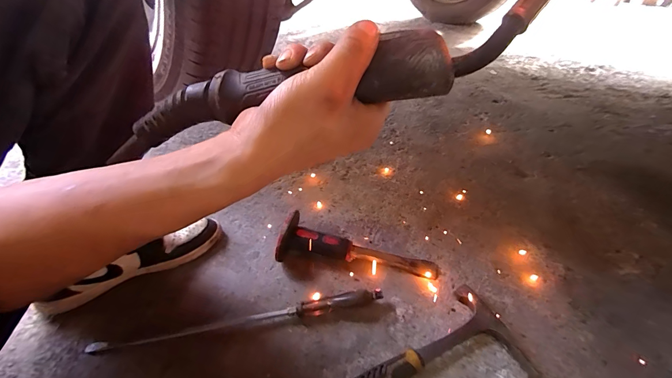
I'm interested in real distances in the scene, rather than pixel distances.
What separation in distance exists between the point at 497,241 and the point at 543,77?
0.824 meters

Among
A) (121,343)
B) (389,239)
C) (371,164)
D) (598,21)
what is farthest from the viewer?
(598,21)

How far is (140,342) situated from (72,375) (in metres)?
0.081

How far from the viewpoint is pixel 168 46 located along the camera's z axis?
502mm

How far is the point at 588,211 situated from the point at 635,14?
219.9 cm

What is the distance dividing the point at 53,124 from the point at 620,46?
110.24 inches

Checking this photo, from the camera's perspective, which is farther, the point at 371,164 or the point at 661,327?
the point at 371,164

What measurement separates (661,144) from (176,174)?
102.5cm

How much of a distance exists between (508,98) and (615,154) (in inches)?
12.61

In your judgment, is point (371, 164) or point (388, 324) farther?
point (371, 164)

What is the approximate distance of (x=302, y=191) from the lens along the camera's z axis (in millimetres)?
659

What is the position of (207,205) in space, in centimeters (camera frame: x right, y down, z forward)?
(-8.3, 1.1, 21.0)

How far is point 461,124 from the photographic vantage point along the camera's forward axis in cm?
84.8

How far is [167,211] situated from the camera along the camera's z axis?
207 mm

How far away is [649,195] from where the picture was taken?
0.624 m

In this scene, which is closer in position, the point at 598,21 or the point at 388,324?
the point at 388,324

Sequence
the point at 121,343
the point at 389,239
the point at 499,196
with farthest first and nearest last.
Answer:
the point at 499,196 > the point at 389,239 > the point at 121,343

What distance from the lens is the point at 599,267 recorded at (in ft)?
1.650

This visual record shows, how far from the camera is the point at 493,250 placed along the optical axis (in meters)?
0.530

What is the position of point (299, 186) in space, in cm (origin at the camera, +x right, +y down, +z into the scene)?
(-7.4, -0.5, 67.2)

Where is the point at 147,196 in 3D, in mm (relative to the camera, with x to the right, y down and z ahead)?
(-116, 4, 201)

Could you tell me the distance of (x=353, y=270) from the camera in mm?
512

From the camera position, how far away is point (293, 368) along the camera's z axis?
40.4 centimetres
